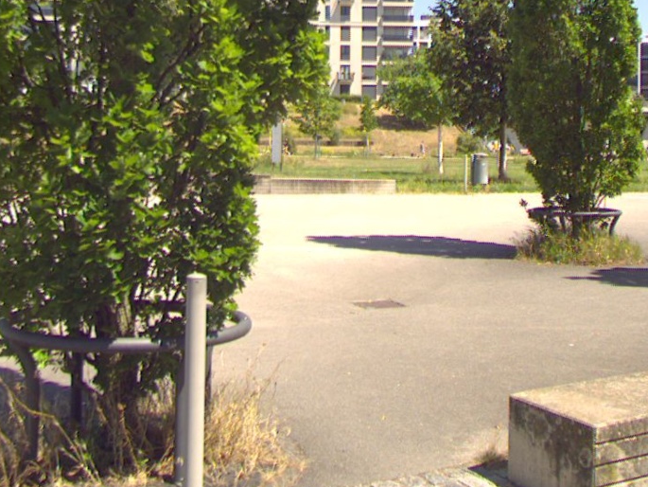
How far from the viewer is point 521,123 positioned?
13.3m

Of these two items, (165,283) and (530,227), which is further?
(530,227)

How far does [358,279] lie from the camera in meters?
11.0

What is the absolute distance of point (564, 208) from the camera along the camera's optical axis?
12.6m

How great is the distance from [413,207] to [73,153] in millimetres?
15396

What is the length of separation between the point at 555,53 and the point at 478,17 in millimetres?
14430

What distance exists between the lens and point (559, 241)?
12461 millimetres

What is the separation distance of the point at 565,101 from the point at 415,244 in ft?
9.82

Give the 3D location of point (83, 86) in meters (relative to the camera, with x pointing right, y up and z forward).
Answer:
(-1.15, 0.72, 4.39)

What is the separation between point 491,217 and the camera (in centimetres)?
1747

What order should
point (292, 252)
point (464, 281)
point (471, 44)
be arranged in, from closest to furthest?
point (464, 281)
point (292, 252)
point (471, 44)

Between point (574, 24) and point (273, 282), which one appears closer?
point (273, 282)

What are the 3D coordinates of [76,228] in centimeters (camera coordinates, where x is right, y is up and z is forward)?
(-100, 6, 375)

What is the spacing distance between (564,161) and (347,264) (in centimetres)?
324

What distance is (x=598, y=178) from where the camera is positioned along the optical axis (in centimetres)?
1303

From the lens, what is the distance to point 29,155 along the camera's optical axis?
4.04 meters

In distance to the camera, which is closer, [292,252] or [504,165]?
[292,252]

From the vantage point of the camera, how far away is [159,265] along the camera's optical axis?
1162 cm

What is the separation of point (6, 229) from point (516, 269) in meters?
8.53

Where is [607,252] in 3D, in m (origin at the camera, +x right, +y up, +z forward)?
(3.59, -0.08, 12.27)

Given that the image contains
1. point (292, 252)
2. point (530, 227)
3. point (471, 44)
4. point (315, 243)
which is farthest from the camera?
point (471, 44)

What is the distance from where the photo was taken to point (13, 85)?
4292 mm

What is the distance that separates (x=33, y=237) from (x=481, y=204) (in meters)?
16.2
